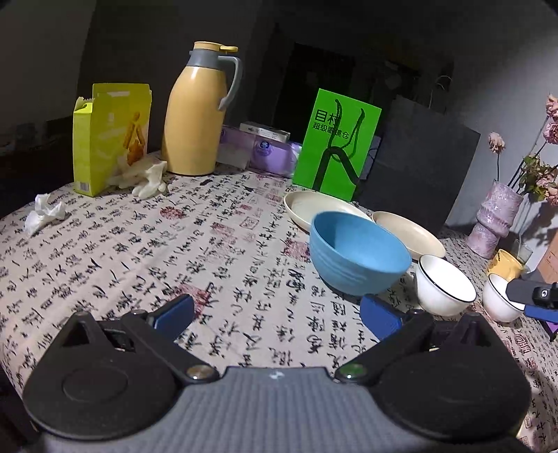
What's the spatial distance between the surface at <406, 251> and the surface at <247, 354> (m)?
0.261
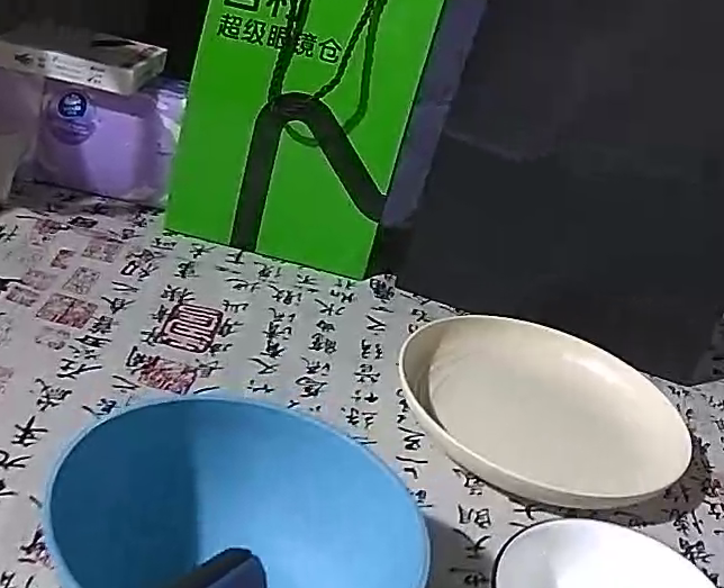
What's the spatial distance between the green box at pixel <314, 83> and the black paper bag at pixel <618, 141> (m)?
0.234
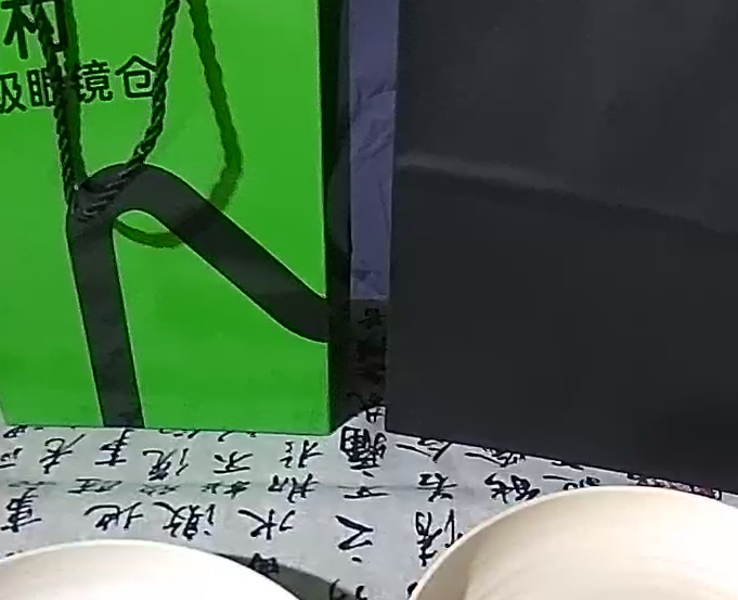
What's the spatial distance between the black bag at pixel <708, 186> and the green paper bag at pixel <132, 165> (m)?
0.225
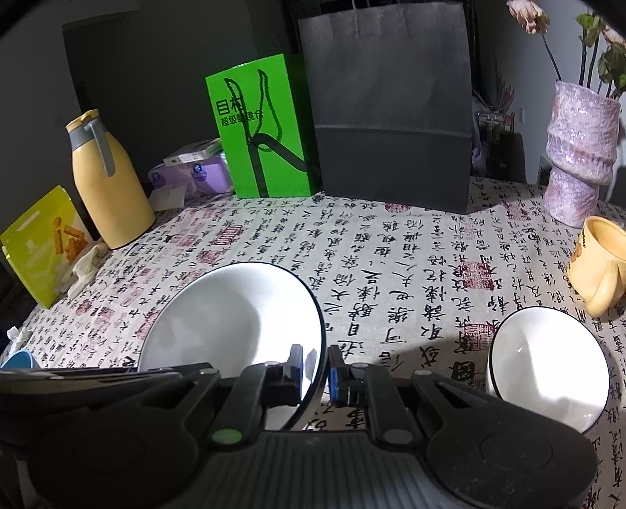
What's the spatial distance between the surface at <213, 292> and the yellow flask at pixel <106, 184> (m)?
0.516
